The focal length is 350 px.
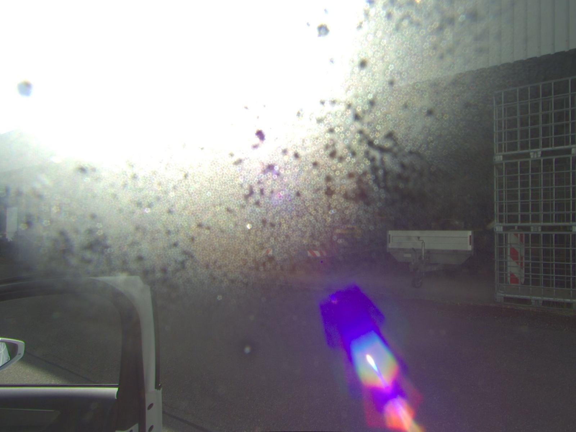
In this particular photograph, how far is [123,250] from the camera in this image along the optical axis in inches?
589

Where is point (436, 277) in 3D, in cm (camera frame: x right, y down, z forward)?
(373, 147, 871)

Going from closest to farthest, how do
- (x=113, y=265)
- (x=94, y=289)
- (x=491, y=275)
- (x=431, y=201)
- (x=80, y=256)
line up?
(x=94, y=289) < (x=491, y=275) < (x=113, y=265) < (x=80, y=256) < (x=431, y=201)

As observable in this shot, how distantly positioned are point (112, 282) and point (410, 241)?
738 centimetres

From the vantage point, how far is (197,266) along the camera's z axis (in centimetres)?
1148

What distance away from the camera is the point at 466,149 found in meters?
15.8

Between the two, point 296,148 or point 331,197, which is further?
point 296,148

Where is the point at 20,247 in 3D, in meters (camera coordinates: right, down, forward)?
(-10.79, 1.23, 14.67)

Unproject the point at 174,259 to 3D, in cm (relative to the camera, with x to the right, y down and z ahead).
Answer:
(-378, 140, 1188)

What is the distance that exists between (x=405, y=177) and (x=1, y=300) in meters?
19.0

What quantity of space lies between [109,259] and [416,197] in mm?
16146

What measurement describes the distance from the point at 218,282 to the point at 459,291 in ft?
17.7

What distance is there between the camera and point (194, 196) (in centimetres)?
3125

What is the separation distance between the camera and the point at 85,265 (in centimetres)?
1237

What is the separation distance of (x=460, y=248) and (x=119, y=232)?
1632 cm

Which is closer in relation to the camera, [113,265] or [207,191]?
[113,265]

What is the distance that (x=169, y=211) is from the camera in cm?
2346

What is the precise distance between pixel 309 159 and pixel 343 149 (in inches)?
104

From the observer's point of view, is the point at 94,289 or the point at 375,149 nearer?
the point at 94,289

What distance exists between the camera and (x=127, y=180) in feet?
93.1

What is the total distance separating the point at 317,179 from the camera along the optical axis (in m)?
22.9

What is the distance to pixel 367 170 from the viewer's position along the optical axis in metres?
20.6

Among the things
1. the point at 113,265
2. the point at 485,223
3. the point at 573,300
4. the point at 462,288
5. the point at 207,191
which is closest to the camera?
the point at 573,300
